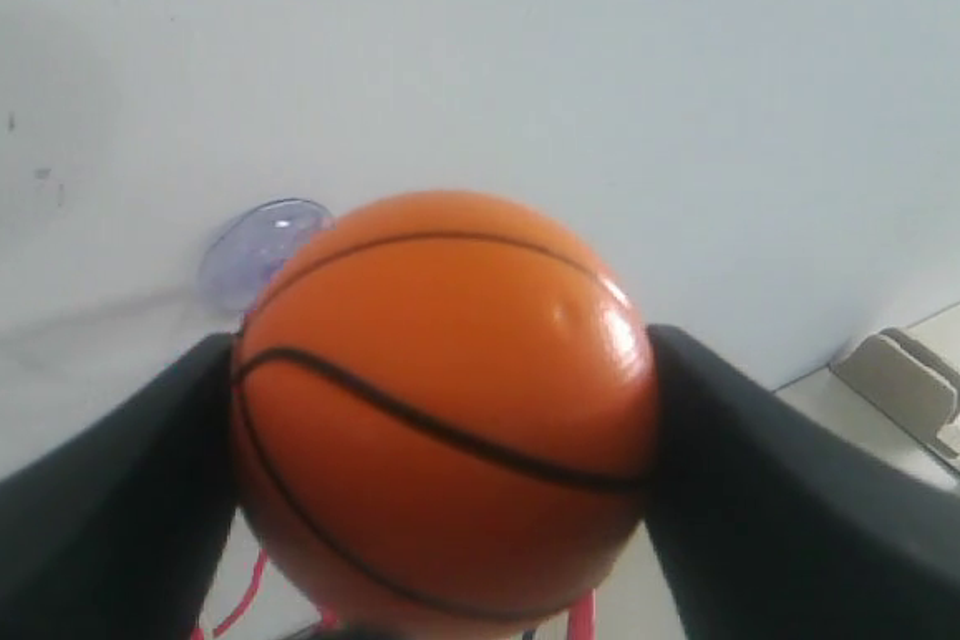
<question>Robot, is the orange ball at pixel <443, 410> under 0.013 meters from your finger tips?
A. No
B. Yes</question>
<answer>A.</answer>
